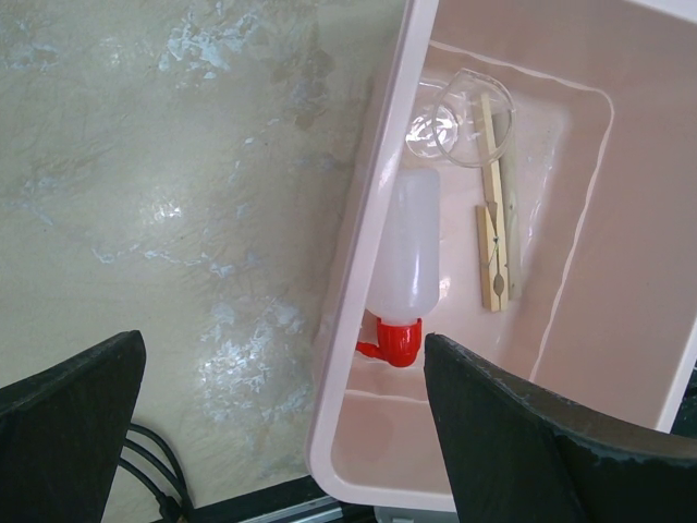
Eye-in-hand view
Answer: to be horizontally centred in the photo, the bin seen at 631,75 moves left.
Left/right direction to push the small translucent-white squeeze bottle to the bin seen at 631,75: right.
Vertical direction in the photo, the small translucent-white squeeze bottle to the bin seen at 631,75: up.
